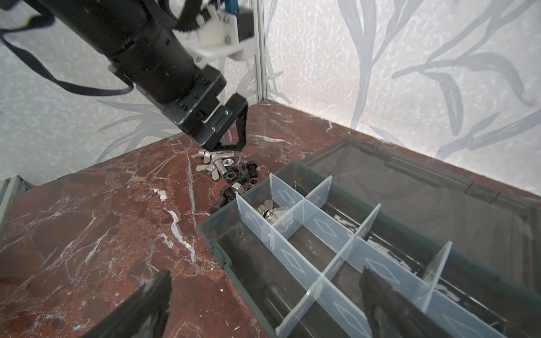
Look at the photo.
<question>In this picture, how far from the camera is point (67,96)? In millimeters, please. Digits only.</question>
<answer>444</answer>
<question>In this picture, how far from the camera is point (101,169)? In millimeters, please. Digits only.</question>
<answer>444</answer>
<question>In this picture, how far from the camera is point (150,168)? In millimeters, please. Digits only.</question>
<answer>434</answer>
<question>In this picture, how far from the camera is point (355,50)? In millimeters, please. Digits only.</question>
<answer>466</answer>
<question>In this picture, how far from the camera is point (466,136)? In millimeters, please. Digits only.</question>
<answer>376</answer>
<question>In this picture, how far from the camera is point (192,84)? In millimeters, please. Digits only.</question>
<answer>194</answer>
